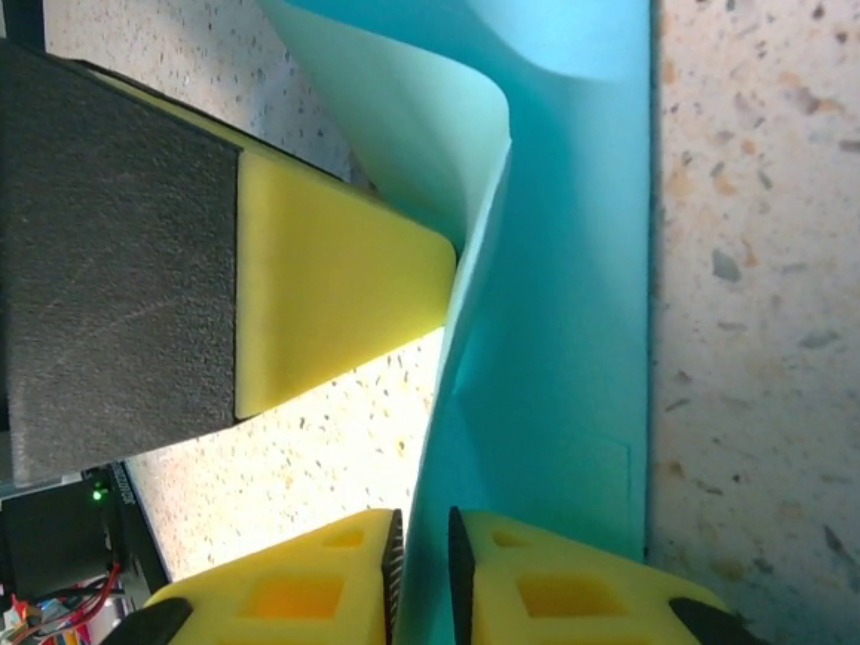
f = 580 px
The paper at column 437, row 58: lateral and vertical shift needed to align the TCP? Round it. Depth aside, aligning with the paper needs a move of 0 inches right and 3 inches up.
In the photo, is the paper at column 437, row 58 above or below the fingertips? The paper at column 437, row 58 appears above the fingertips in the photo.
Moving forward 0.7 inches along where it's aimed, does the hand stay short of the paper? Yes.
